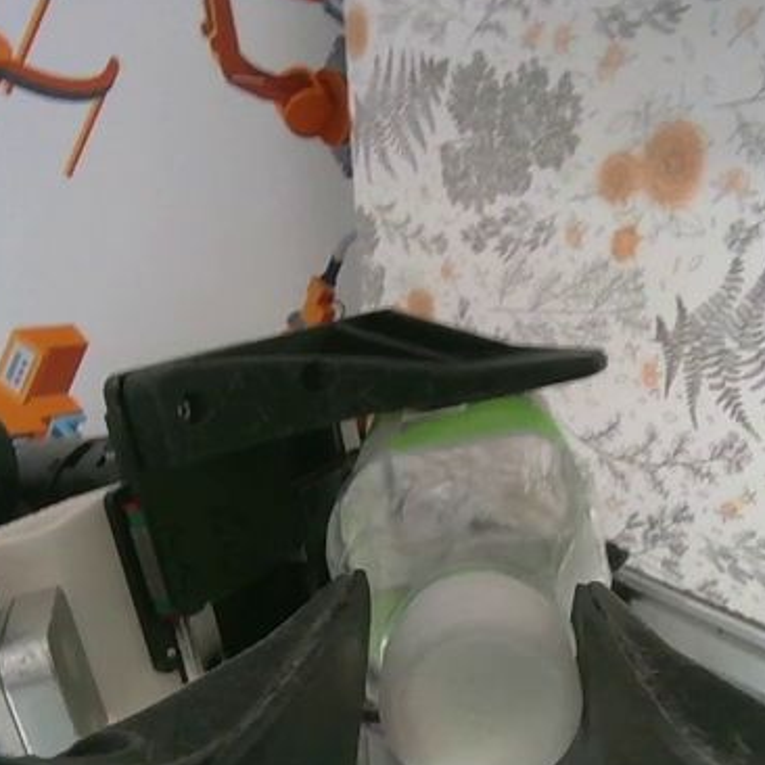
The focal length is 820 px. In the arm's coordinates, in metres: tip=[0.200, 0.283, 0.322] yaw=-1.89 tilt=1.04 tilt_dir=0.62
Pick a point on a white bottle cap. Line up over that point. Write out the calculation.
White bottle cap: at (481, 686)
Going straight down, the gripper lands at: (530, 572)
Gap right in the picture ≈ 0.021 m, after correcting for the viewing angle (in raw pixels, the point is left of the landing spot)
Gap up in the picture ≈ -0.005 m
Picture right, in the arm's axes = (cos(yaw), sin(yaw)) = (cos(-1.89), sin(-1.89)) = (-0.314, -0.949)
Picture up, in the arm's axes = (-sin(yaw), cos(yaw)) = (0.949, -0.314)
Move = gap right * picture right + gap up * picture up = 0.021 * (-0.314, -0.949) + (-0.005) * (0.949, -0.314) = (-0.011, -0.018) m
Goal = tip + move = (0.200, 0.283) + (-0.011, -0.018) = (0.189, 0.265) m
Length of the move = sqrt((-0.011)^2 + (-0.018)^2) = 0.021 m
Lined up already (within 0.02 m)? 0.021 >= 0.02, so no
